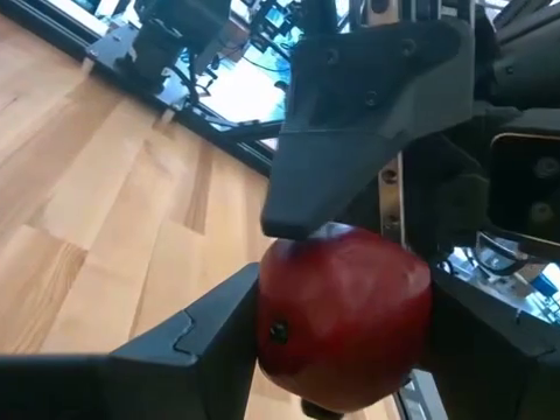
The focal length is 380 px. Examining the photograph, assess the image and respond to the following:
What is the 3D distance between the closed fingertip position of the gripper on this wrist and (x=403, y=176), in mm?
52

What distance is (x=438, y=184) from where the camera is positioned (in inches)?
5.77

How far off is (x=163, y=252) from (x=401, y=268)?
278 mm

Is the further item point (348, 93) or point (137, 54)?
point (137, 54)

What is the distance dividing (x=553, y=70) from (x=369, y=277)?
153mm

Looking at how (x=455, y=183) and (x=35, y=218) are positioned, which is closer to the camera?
(x=455, y=183)

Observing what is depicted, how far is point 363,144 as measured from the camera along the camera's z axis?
97 millimetres

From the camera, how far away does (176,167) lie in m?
0.449

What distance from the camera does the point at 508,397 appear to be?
6.0 centimetres

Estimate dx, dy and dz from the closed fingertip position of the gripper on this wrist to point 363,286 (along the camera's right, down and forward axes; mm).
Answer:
(-1, -4, -29)

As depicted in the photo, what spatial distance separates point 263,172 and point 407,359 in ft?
1.705

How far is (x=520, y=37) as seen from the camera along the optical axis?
17.3 cm

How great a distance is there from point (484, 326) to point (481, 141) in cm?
9.7

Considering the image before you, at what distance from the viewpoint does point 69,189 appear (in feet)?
1.042

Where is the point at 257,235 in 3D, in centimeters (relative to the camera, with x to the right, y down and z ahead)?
(-2.6, 3.0, 45.1)

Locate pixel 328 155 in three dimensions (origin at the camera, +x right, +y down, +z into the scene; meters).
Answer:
(0.012, -0.014, 0.094)

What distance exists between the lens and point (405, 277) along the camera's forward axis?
3.28 inches

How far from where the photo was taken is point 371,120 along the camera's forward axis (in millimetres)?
102

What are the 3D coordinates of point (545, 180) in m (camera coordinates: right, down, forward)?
(0.097, -0.011, 0.131)

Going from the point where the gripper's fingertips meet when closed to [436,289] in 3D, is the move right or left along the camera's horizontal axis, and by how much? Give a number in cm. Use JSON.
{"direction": "right", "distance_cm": 1.8}

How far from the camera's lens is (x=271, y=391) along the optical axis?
290 mm

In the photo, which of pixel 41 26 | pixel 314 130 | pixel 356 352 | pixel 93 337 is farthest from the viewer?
pixel 41 26

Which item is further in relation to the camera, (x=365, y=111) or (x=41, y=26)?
(x=41, y=26)

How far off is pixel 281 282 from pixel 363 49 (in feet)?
0.246

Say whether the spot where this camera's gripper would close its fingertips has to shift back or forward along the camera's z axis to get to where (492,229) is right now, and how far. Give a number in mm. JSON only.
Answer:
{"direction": "forward", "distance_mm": 40}

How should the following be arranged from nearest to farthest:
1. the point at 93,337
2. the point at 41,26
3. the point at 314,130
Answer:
the point at 314,130 → the point at 93,337 → the point at 41,26

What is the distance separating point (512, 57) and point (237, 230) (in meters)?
0.320
